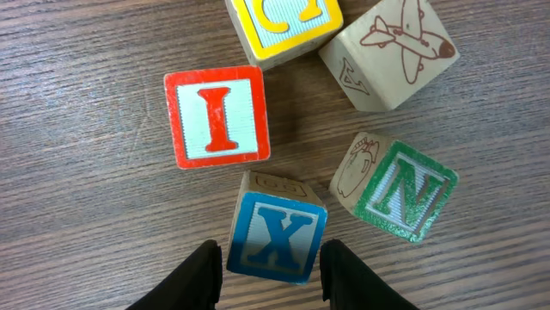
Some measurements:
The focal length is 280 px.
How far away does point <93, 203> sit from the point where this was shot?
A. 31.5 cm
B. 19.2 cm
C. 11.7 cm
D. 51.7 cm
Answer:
C
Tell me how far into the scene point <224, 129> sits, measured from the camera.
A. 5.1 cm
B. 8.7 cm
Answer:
B
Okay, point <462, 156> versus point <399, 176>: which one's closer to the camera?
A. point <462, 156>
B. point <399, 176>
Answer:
B
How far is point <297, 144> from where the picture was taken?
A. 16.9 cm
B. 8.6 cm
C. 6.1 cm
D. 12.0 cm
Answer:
D
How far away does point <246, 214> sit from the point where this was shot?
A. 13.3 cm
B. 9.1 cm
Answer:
B
